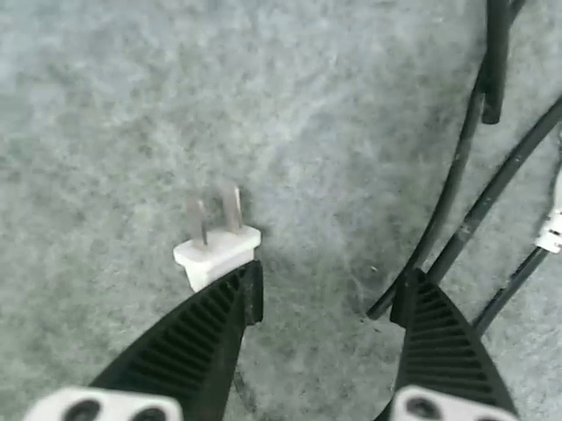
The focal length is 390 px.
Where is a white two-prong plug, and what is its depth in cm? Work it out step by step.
Location: (217, 250)
Endpoints: (174, 258), (241, 219)
Apparent size = sqrt((241 - 174)^2 + (258 - 219)^2) = 78 px
Real size ≈ 2.4 cm
Distance from the camera = focal length * real size / apparent size = 390 * 2.4 / 78 = 12.0 cm
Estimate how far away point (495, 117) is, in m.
0.140
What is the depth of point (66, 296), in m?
0.120
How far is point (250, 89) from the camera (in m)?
0.115
